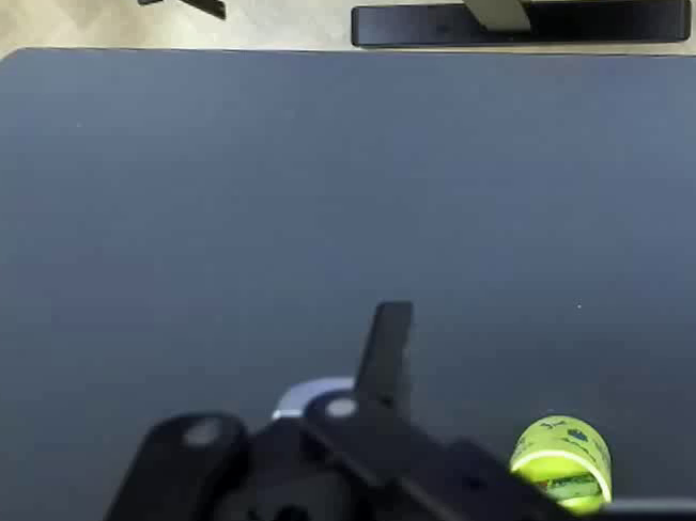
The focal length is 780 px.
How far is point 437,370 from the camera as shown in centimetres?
70.2

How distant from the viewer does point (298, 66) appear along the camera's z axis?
0.71 meters

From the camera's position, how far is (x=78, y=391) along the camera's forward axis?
81.9 centimetres

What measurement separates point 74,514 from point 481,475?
2.705 ft

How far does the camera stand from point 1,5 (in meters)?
1.68

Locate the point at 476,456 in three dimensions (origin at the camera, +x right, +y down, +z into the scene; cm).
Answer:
(1.6, 2.4, 9.6)

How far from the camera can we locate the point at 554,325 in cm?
66.4

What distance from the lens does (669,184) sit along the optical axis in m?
0.62

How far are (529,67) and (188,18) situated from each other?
1.05 m

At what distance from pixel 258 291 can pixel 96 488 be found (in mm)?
261

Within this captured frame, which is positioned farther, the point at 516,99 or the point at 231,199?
the point at 231,199

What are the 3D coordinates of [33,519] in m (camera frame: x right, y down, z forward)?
(-0.305, 0.257, 0.851)

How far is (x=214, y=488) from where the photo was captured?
0.335 feet

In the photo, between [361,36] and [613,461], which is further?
[361,36]

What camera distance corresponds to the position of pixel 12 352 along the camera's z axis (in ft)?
2.75

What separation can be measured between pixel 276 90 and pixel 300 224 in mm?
123

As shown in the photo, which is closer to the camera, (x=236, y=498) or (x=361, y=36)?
(x=236, y=498)

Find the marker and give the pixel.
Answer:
(574, 489)
